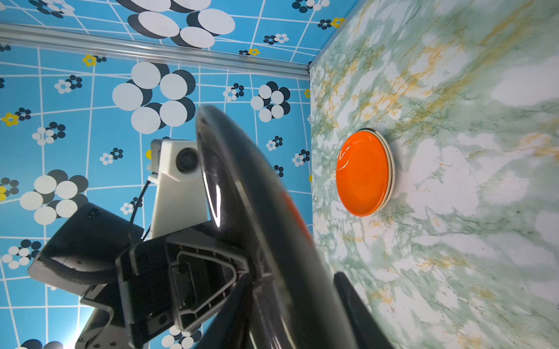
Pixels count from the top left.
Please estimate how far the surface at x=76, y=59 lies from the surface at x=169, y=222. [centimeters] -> 70.9 cm
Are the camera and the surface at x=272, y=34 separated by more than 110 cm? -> No
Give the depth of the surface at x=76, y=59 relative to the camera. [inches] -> 23.2 in
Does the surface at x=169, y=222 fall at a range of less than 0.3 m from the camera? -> Yes
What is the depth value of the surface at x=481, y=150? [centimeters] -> 21.6 cm
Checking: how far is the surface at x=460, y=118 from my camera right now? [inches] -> 9.2 in
